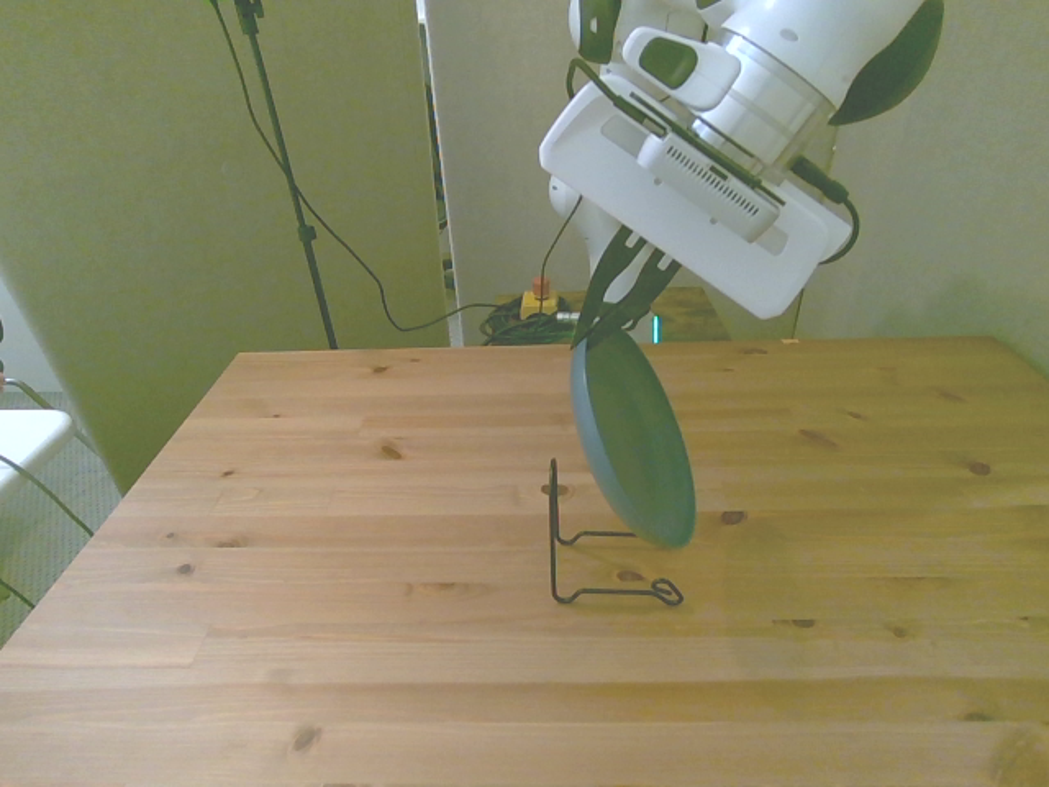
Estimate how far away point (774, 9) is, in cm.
35.3
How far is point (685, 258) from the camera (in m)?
0.434
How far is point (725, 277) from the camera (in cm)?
43.3
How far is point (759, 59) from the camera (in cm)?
35.7
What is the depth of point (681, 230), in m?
0.426
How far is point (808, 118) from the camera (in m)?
0.371
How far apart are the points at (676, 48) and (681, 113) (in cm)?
3.6
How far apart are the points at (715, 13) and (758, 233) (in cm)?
15.2
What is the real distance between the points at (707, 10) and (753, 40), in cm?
9.8
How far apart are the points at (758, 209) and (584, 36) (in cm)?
48.1
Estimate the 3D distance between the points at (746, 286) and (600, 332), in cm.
10.6
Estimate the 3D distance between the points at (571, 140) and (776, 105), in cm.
12.4
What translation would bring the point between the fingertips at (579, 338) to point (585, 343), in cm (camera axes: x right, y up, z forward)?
0.4, -0.5, -1.1
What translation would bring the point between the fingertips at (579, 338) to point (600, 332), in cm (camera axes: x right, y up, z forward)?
1.4, 0.3, -1.7
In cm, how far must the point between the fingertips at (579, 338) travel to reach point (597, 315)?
2.9
